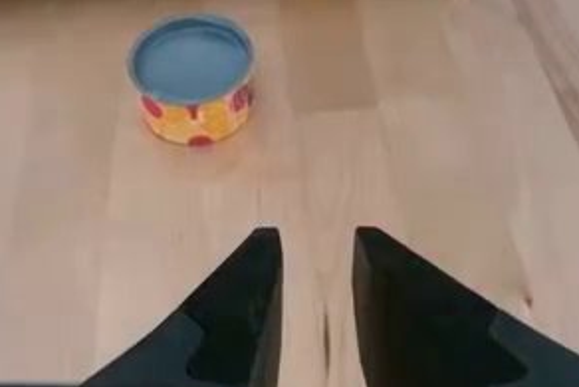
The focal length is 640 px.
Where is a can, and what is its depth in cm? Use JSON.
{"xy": [193, 56], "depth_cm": 34.4}
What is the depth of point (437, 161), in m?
0.327
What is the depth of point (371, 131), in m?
0.341
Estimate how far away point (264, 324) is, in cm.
7.1
